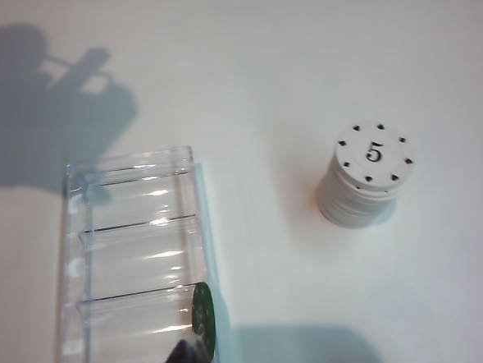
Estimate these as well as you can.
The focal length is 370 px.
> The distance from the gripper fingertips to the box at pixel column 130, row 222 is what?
5.8 in
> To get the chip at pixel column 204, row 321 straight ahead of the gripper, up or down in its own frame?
down
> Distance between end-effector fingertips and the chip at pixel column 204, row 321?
3.3 in
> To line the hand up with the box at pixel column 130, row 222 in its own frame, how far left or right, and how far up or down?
left by 2.1 in, down by 2.1 in
